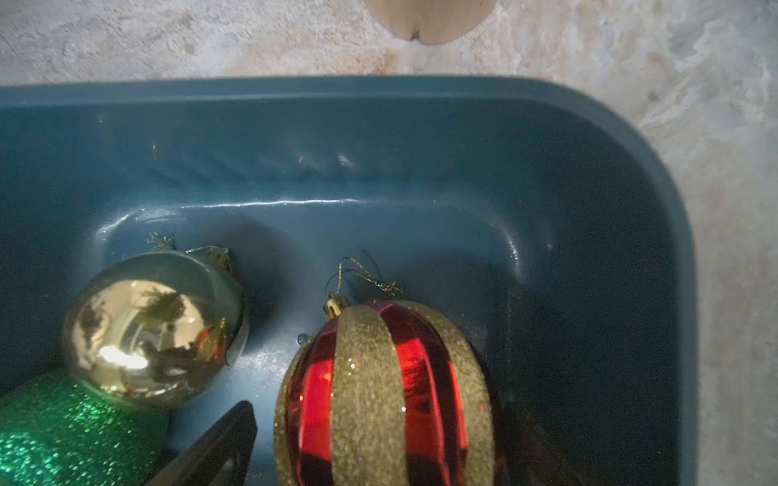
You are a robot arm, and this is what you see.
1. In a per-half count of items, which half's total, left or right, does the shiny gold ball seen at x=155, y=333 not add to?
Right.
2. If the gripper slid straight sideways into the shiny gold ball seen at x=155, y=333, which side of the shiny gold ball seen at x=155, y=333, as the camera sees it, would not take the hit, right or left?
Left.
